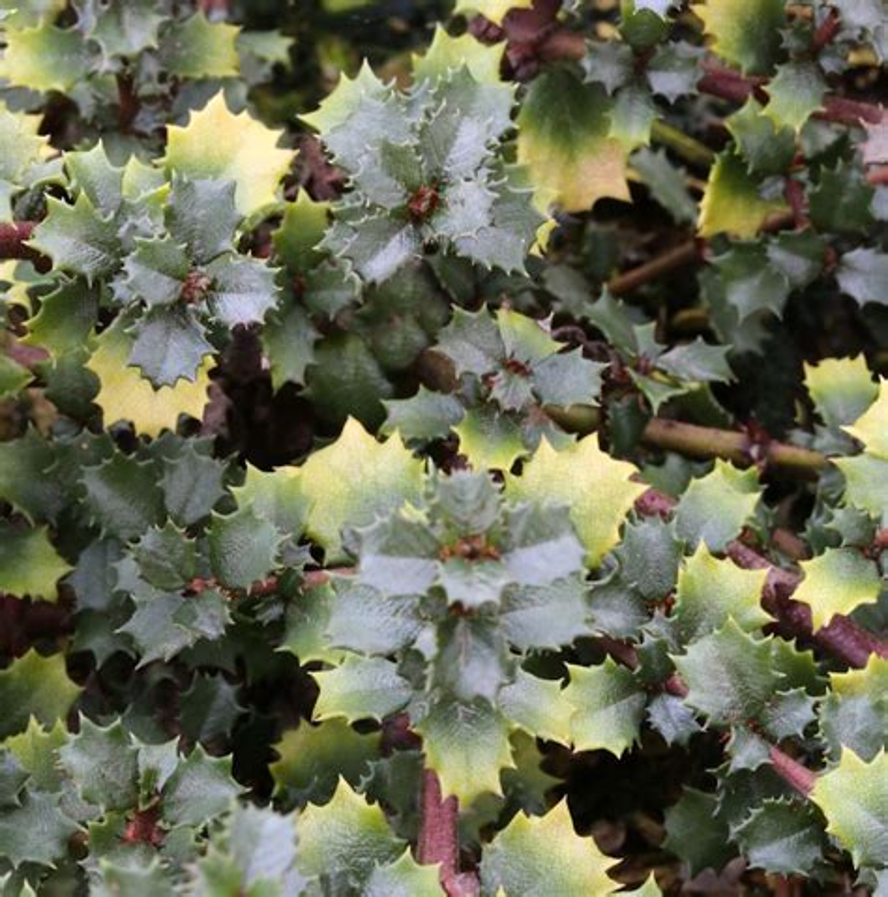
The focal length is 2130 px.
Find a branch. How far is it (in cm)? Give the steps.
Location: (731, 446)
Edges: (645, 429), (827, 465)
Size in pixels = sqrt((827 - 645)^2 + (465 - 429)^2) = 186 px
Physical size ≈ 3.2 cm
Depth = focal length * physical size / size in pixels = 2130 * 3.2 / 186 = 36.6 cm
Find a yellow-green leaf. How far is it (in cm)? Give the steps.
Location: (570, 143)
Edges: (547, 72), (591, 206)
Size in pixels = sqrt((591 - 547)^2 + (206 - 72)^2) = 141 px
Physical size ≈ 2.4 cm
Depth = focal length * physical size / size in pixels = 2130 * 2.4 / 141 = 36.3 cm
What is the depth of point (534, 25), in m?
0.366
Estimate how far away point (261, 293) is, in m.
0.309
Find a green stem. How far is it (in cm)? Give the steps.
Location: (682, 145)
Edges: (652, 126), (712, 161)
Size in pixels = sqrt((712 - 652)^2 + (161 - 126)^2) = 69 px
Physical size ≈ 1.4 cm
Depth = focal length * physical size / size in pixels = 2130 * 1.4 / 69 = 43.2 cm
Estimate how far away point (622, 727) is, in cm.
30.6
